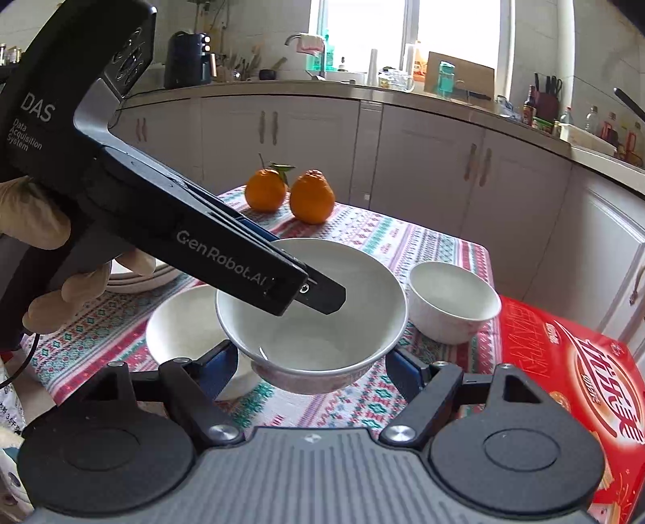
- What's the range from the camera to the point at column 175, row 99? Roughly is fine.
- 1178 mm
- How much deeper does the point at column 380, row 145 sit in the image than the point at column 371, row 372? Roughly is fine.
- 750 mm
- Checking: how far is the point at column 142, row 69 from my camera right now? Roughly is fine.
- 110 mm
